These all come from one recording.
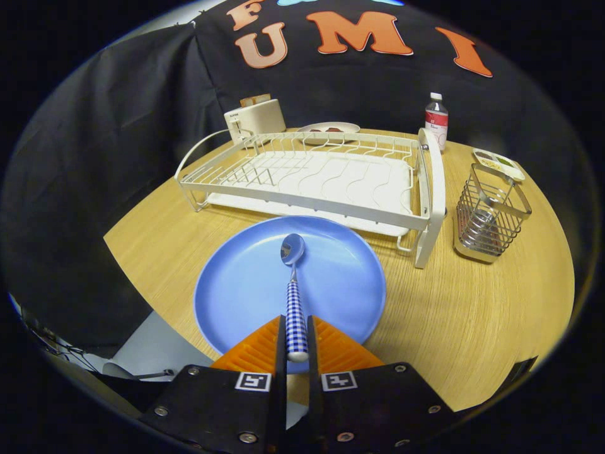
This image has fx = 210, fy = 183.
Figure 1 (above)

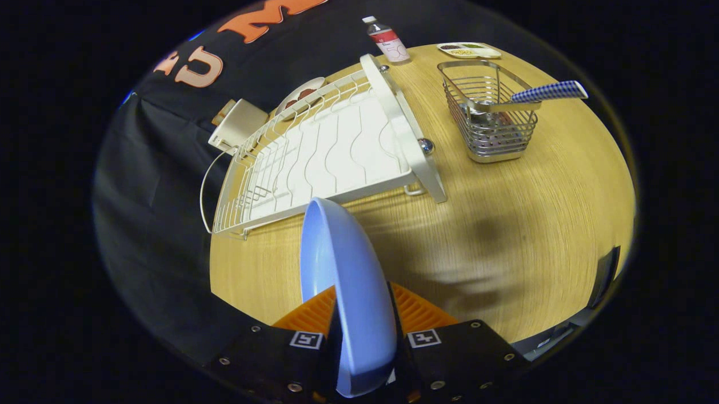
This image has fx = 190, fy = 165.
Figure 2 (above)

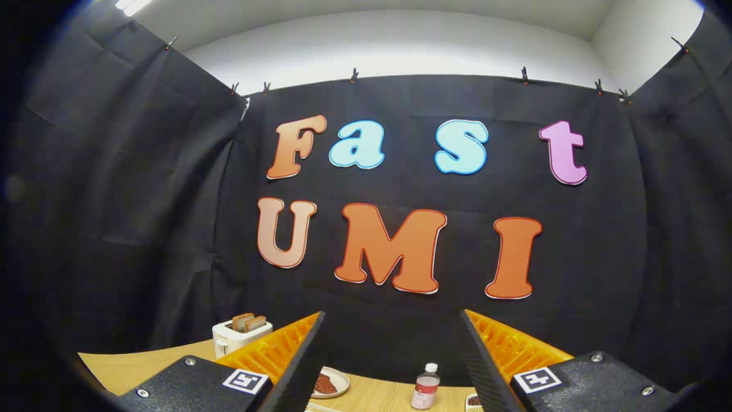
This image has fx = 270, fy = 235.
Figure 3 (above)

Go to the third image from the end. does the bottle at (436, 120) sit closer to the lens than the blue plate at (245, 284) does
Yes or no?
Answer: no
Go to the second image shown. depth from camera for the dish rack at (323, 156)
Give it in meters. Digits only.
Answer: 0.293
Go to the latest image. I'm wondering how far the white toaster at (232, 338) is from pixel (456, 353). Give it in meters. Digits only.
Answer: 0.647
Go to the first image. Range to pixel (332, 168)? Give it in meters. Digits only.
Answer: 0.381
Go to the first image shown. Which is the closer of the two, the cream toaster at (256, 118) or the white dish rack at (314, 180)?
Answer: white dish rack
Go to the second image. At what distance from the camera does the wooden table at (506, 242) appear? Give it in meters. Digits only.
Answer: 0.130
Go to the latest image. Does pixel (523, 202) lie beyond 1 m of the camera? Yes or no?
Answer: no
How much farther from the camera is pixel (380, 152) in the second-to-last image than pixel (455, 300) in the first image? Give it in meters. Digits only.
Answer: 0.082
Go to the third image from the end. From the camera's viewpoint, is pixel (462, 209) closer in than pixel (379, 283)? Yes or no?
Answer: no
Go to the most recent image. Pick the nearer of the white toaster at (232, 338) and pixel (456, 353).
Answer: white toaster at (232, 338)
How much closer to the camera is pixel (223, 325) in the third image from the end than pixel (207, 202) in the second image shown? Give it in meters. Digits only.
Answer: 0.621
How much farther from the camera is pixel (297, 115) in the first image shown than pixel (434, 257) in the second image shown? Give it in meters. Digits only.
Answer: 0.588
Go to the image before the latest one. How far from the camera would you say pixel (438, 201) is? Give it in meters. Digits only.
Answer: 0.174
